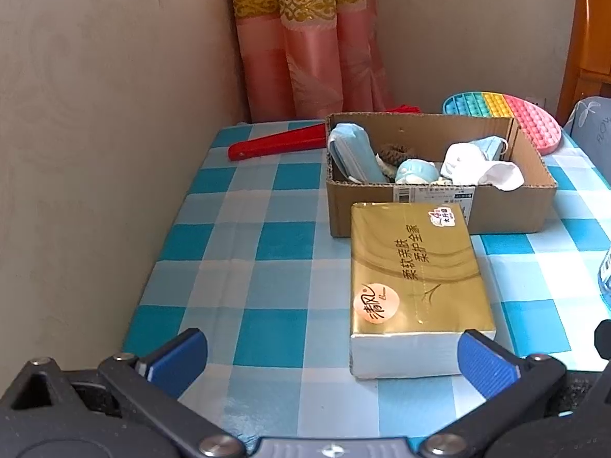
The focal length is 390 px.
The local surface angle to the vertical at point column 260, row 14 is 2 degrees.
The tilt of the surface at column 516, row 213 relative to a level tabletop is 87 degrees.
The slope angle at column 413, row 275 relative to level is 1 degree.
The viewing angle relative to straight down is 48 degrees.
